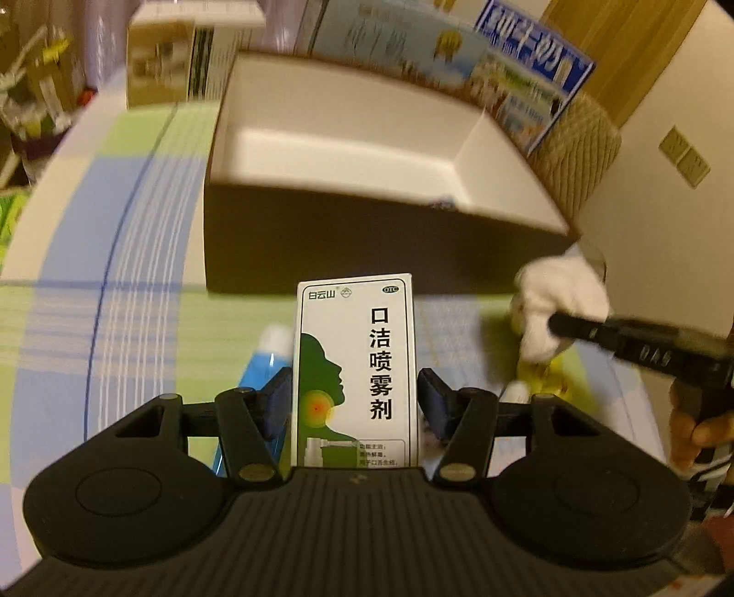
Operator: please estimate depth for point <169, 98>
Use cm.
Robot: That's 36.0 cm.
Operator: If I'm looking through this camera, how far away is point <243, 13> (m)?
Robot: Point <243, 13> sits about 0.323 m away.
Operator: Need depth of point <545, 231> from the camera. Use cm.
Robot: About 27.7 cm.
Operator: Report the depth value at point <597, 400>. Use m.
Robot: That's 0.353 m.
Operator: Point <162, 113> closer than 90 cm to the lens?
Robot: yes
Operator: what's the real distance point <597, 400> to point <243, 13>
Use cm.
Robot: Somewhere around 69.5 cm.
